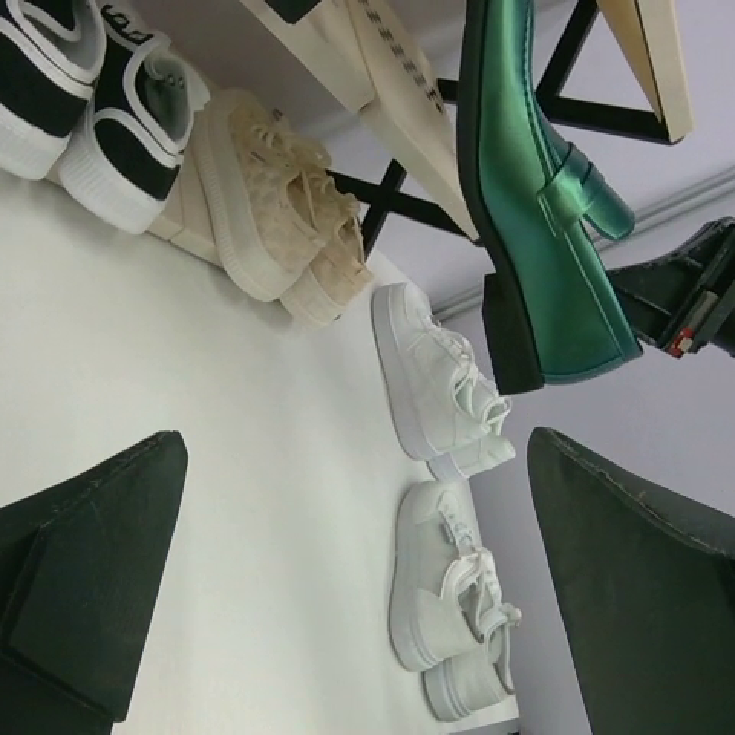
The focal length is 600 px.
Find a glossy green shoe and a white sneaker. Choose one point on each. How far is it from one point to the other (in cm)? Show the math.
Glossy green shoe: at (555, 320), depth ~ 40.7 cm
White sneaker: at (446, 588), depth ~ 62.2 cm
Difference across the image ~ 26.5 cm
Depth difference = 62.2 - 40.7 = 21.5 cm
Distance = sqrt(difference across the image**2 + depth difference**2) = sqrt(26.5**2 + 21.5**2) = 34.1 cm
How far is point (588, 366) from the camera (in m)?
0.417
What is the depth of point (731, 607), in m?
0.068
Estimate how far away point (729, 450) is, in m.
0.832
